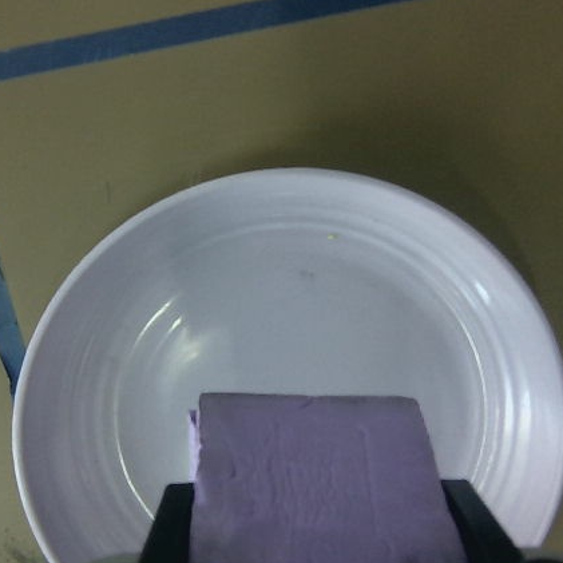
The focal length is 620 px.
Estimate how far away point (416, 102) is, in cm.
22.7
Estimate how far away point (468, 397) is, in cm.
24.3
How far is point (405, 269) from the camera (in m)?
0.23
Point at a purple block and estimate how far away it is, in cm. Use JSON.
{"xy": [316, 483], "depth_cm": 13.5}
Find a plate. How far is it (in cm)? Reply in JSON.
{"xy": [290, 277], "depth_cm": 23.3}
